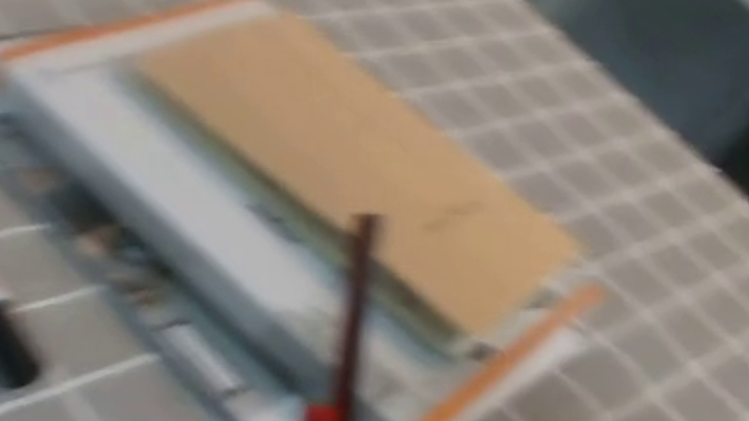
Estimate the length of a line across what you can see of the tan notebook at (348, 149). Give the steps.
Physical size ≈ 20.0 cm
Edge pixels: (204, 33), (529, 295)
Size in the image = √((529 − 204)² + (295 − 33)²) = 417 px
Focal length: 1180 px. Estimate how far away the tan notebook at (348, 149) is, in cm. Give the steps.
Depth = focal length × physical size ÷ size in the image = 1180 × 20.0 ÷ 417 = 56.6 cm
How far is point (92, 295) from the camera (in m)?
0.469
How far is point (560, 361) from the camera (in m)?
0.563
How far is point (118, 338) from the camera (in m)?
0.458
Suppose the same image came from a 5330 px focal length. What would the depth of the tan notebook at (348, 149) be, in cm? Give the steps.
Depth = focal length × physical size ÷ size in the image = 5330 × 20.0 ÷ 417 = 255.6 cm
